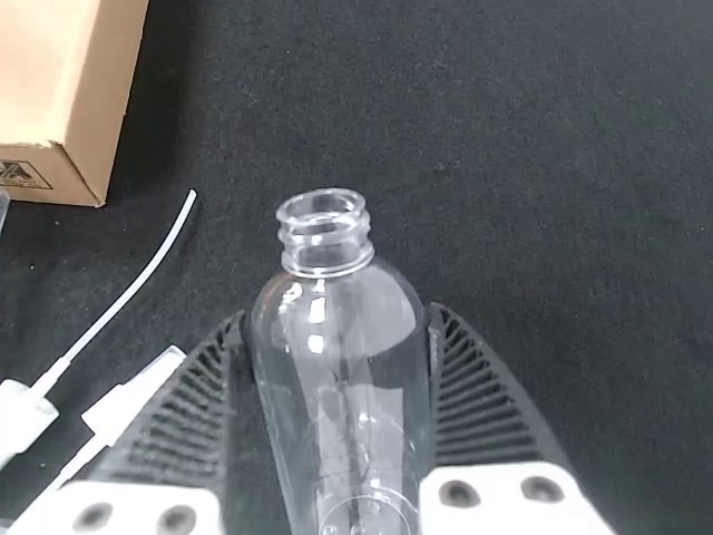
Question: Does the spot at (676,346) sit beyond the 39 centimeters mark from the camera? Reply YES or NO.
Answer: NO

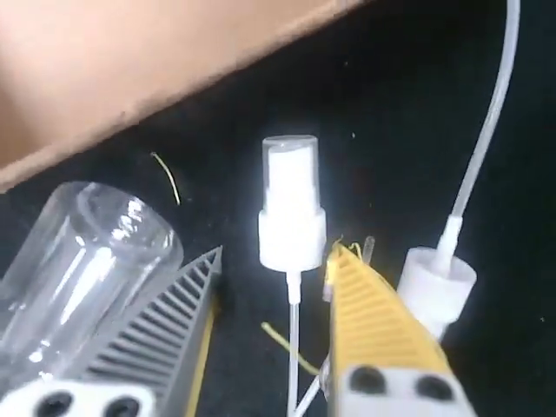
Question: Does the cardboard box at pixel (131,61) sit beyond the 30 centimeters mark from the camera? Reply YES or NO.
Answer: NO

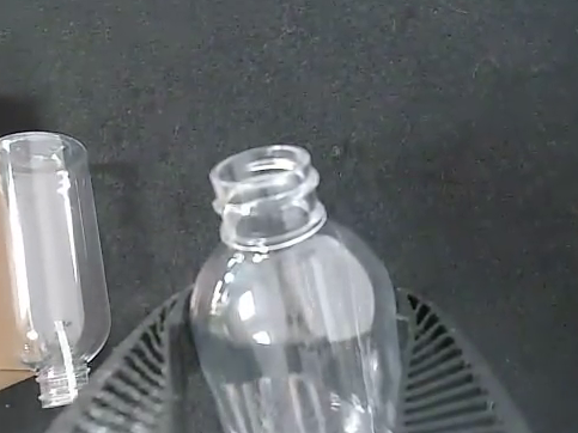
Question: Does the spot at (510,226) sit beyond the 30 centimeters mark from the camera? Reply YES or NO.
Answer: NO

